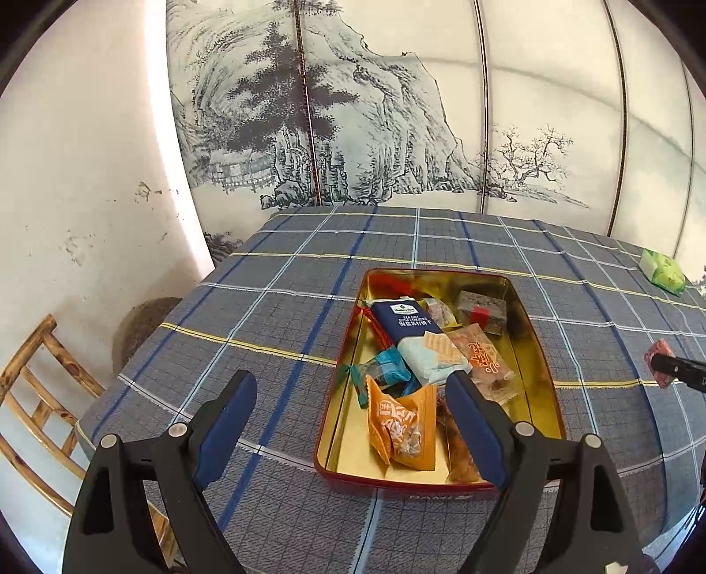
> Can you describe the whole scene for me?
A table with a checked cloth holds a gold-lined tray of wrapped snacks, with a green packet off to the right. Behind it is a pale backdrop with an ink-style landscape of rocks and trees, and a wooden chair stands to the left. Dark gripper fingers show at the bottom, and another dark gripper tip reaches in from the right.
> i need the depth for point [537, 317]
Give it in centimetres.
29.7 cm
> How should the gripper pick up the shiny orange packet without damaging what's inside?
Grip it gently by its crimped wrapper edge so the contents aren't crushed.
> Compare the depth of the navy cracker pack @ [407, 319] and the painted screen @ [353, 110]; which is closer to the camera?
The navy cracker pack
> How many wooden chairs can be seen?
There is one wooden chair in view.
